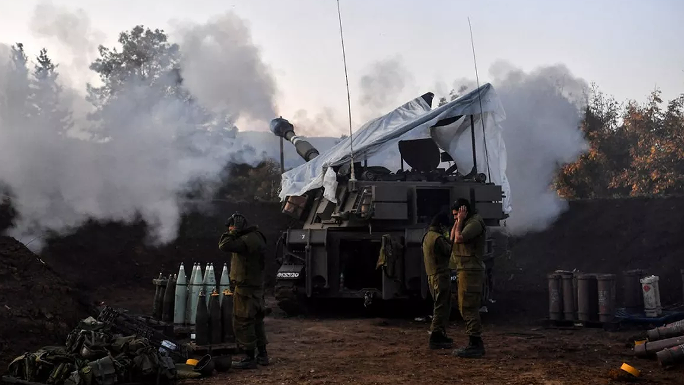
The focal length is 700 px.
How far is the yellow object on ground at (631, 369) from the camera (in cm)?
707.0
